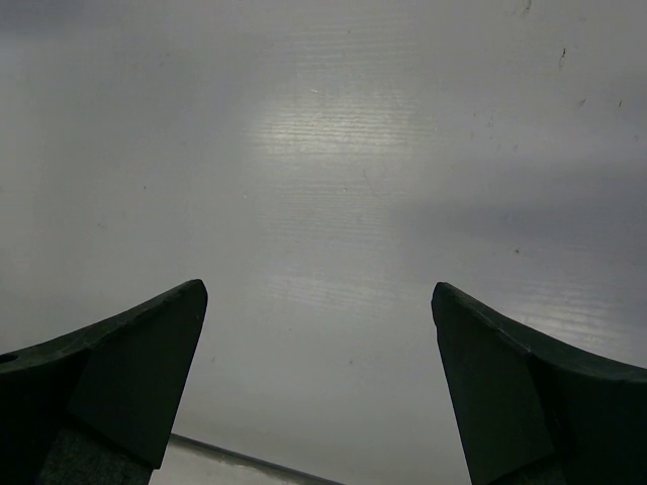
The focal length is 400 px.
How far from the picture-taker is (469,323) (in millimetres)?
107

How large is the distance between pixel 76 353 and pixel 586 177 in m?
0.271

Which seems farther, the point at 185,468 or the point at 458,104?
the point at 185,468

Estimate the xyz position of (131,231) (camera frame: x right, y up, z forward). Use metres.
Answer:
(-0.194, 0.007, 0.381)

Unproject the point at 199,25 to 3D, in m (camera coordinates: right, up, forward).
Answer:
(-0.101, 0.163, 0.299)

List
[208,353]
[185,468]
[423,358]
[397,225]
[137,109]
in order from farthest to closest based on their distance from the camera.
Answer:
[185,468]
[208,353]
[137,109]
[423,358]
[397,225]

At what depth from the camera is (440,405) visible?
32.0 centimetres

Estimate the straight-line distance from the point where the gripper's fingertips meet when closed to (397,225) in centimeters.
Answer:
15.4

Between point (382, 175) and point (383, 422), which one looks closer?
point (382, 175)

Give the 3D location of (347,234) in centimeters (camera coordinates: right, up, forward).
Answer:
(1.1, 0.4, 30.6)

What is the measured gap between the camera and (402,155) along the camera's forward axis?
276 mm

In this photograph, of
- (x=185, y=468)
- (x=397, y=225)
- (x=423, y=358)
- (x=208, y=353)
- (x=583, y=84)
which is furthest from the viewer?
(x=185, y=468)

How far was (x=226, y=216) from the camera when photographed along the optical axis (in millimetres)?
339

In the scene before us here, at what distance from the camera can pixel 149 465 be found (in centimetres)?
10.7

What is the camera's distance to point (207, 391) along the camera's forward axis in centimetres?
40.7

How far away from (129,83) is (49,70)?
9.5 cm

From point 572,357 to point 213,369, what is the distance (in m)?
0.374

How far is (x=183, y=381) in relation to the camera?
0.432 ft

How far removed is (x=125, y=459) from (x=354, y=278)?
230 millimetres

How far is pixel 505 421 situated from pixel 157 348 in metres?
0.091

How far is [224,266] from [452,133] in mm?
219

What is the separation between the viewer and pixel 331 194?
0.302m

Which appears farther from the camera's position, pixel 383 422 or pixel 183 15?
pixel 383 422

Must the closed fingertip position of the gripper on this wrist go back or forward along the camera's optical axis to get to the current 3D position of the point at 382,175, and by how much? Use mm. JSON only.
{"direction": "forward", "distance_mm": 135}

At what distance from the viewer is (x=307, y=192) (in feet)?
1.008

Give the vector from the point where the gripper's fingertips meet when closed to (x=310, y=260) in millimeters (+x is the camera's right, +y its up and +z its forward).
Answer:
(-12, 2, 174)

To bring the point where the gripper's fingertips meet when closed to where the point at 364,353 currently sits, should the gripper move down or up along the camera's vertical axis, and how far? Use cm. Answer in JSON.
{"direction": "down", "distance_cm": 7.6}
